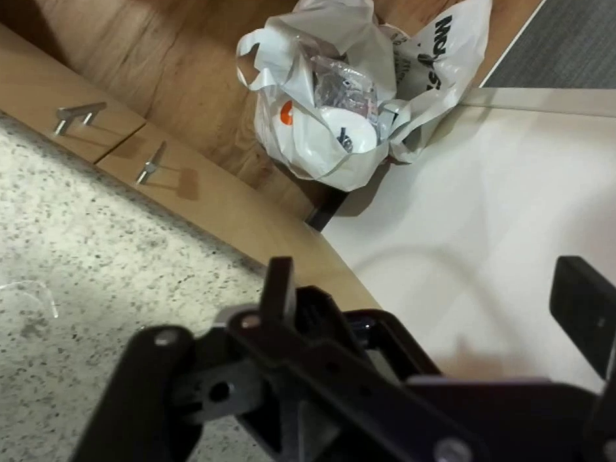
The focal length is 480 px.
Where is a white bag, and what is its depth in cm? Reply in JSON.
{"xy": [420, 68], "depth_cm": 96.0}
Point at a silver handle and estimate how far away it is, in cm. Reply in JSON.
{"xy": [68, 112], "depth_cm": 51.7}
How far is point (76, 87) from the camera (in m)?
0.795
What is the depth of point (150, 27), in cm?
106.6
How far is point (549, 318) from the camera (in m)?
0.531
